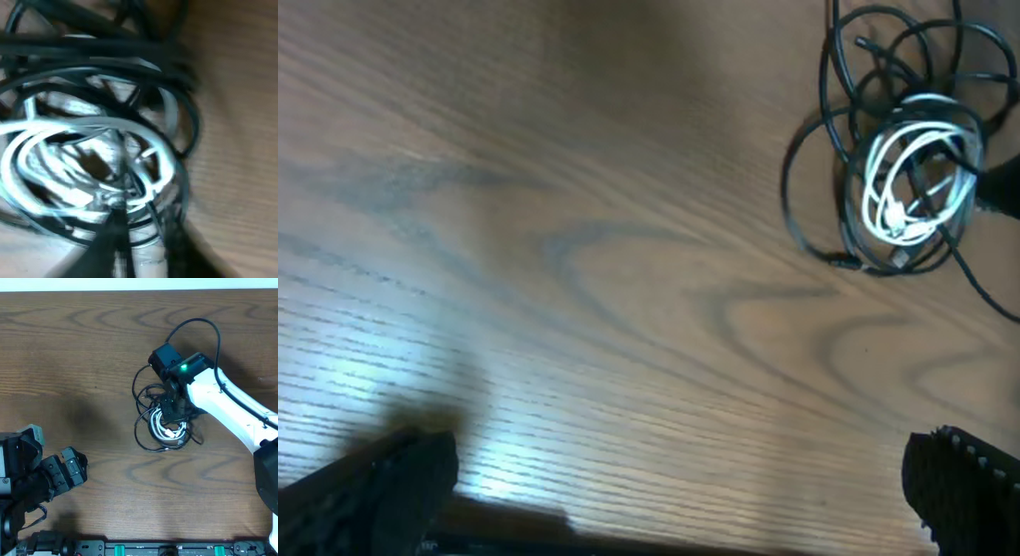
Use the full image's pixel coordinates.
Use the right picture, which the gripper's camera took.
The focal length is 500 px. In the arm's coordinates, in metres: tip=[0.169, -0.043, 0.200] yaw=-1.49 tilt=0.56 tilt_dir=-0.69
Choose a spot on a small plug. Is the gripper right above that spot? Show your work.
Small plug: pixel (843, 258)
Spot straight below the gripper: (534, 313)
Error right in the image: about 0.220 m
Error up in the image: about 0.032 m
Image right, in the arm's axes = (cos(yaw), sin(yaw)) = (cos(-1.49), sin(-1.49)) = (0.081, -0.997)
Image up, in the arm's axes = (-sin(yaw), cos(yaw)) = (0.997, 0.081)
Move = error right * image right + error up * image up = 0.220 * (0.081, -0.997) + 0.032 * (0.997, 0.081) = (0.050, -0.217) m
Goal = tip + move = (0.169, -0.043) + (0.050, -0.217) = (0.219, -0.260) m
Distance to move = sqrt(0.050^2 + (-0.217)^2) = 0.223 m
Lined up (within 0.02 m)? 0.223 >= 0.02, so no
